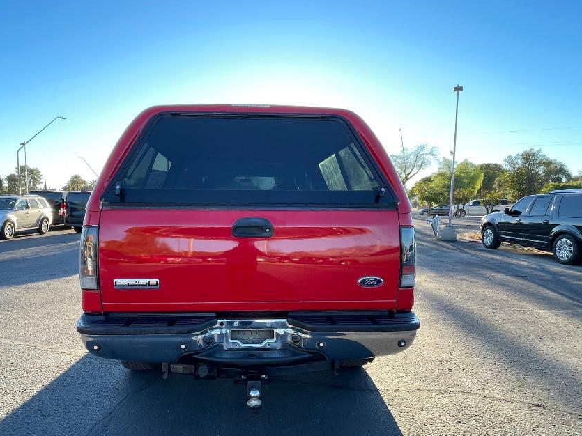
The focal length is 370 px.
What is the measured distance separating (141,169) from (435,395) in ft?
9.55

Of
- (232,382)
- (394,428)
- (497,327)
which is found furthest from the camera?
(497,327)

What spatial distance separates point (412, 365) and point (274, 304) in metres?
2.04

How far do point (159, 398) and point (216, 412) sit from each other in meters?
0.50

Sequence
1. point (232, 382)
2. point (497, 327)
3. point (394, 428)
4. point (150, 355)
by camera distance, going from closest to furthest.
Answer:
point (150, 355)
point (394, 428)
point (232, 382)
point (497, 327)

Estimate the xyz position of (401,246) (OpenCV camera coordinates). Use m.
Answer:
(0.68, 0.18, 2.34)

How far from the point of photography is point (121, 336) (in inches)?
80.1

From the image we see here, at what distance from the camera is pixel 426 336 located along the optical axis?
4359mm

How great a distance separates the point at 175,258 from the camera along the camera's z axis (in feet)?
7.01

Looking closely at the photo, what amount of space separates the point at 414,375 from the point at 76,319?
4.09 metres

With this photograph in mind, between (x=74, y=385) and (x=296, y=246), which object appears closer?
(x=296, y=246)

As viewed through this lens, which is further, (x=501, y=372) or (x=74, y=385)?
(x=501, y=372)

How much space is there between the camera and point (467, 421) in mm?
2673

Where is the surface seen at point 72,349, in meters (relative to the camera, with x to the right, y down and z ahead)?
(-2.29, 1.37, 3.63)

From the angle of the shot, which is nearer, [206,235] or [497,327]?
[206,235]

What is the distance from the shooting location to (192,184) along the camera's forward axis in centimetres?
311

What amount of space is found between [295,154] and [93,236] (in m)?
1.81

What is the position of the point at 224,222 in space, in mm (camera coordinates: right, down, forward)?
(-399, 27, 2169)

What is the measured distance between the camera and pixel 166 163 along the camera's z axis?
3071mm

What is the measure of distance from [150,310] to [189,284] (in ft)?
0.98

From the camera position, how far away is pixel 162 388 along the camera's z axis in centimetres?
290

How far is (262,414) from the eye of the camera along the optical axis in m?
2.63

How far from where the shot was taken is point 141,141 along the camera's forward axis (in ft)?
8.12
